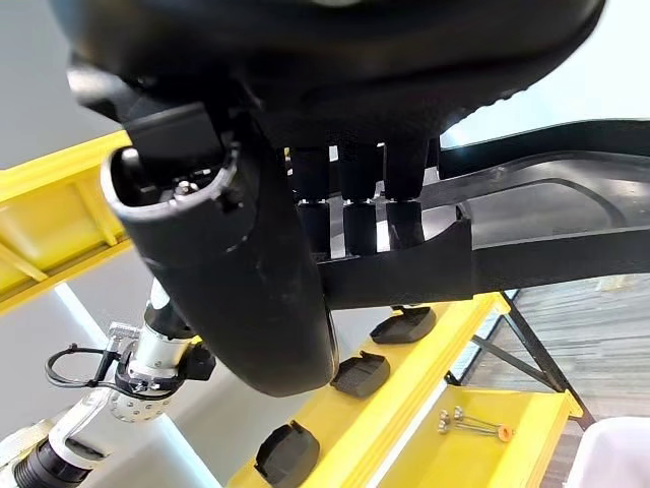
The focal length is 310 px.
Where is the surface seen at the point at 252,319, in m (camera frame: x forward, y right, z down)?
(0.068, -0.016, 0.015)

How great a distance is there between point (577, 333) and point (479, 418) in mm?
967

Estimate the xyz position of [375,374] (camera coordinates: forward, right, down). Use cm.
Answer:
(69.6, 11.8, 27.7)

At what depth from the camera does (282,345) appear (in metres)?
0.074

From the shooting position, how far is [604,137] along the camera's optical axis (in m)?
0.146

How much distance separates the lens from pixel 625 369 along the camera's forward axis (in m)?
1.138

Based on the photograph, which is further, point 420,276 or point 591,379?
point 591,379

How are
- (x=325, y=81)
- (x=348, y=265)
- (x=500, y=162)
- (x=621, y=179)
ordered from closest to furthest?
(x=325, y=81) → (x=348, y=265) → (x=621, y=179) → (x=500, y=162)

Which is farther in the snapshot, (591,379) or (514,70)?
(591,379)

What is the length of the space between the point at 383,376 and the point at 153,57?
2.454ft

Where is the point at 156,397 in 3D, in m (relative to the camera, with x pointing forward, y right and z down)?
(0.323, -0.175, 0.152)

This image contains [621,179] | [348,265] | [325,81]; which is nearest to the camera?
[325,81]

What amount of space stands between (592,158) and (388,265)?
0.135m

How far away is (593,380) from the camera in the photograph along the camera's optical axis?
1188mm

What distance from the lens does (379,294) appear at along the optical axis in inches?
3.72

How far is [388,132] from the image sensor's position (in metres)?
0.062

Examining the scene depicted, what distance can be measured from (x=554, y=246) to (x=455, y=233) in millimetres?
30

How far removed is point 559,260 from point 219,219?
0.319ft

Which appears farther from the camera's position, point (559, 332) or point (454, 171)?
point (559, 332)

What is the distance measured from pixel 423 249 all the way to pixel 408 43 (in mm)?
55

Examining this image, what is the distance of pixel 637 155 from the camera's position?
0.137 meters

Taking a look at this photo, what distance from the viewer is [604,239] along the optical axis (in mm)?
91

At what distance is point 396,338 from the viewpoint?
794 mm
